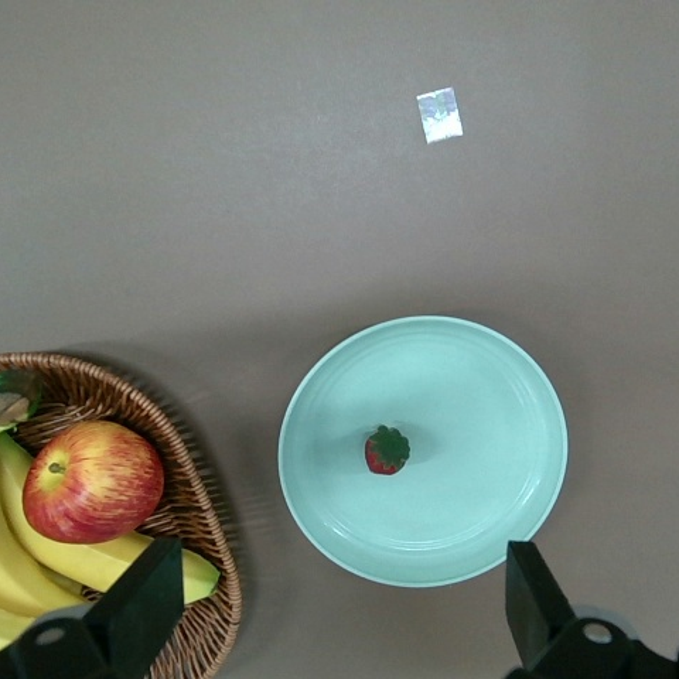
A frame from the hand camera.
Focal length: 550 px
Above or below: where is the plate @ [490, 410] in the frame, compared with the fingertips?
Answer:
Above.
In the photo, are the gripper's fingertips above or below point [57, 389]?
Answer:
Below.
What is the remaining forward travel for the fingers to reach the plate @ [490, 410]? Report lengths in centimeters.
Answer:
Roughly 22.2 centimeters.
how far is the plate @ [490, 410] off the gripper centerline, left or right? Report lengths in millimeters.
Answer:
87 millimeters right.
